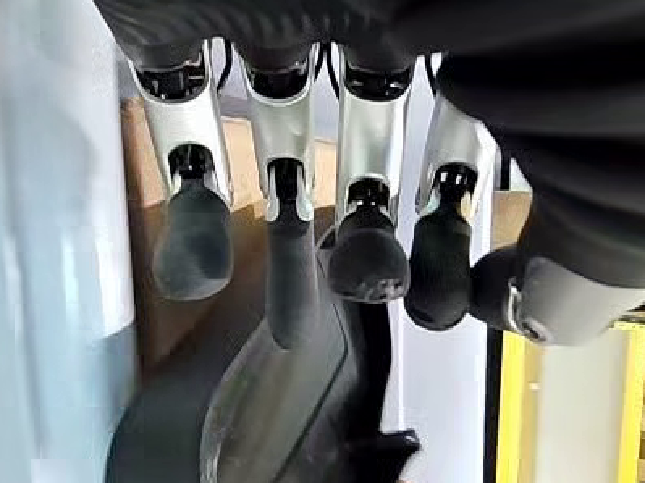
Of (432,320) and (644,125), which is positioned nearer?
(644,125)

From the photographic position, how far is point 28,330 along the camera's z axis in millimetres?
157

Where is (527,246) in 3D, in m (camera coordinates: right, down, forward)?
(0.036, 0.001, 0.090)

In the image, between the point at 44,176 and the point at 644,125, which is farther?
the point at 44,176

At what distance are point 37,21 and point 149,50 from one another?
82mm

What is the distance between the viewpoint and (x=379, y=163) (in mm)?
134

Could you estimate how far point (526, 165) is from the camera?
0.074 m

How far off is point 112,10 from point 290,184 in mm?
67

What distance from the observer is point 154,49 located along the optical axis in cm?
9.6

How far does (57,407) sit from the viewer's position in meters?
0.155

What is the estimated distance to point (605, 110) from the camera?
0.059 m

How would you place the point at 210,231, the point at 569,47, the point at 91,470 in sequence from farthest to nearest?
the point at 91,470, the point at 210,231, the point at 569,47

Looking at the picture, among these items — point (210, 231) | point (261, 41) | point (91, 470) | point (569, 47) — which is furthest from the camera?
point (91, 470)

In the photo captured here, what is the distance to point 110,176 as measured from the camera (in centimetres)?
16.3

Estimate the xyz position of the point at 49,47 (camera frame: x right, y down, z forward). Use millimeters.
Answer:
(-80, -56, 155)

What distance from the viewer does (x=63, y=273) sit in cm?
15.5

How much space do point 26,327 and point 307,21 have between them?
134 millimetres

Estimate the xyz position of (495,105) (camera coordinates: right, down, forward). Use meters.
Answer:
(0.022, -0.017, 0.068)

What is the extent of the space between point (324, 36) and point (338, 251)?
57mm

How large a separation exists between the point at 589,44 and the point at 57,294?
153 mm

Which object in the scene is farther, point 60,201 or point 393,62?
point 60,201

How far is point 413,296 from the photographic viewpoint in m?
0.138

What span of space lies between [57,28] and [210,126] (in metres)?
0.070
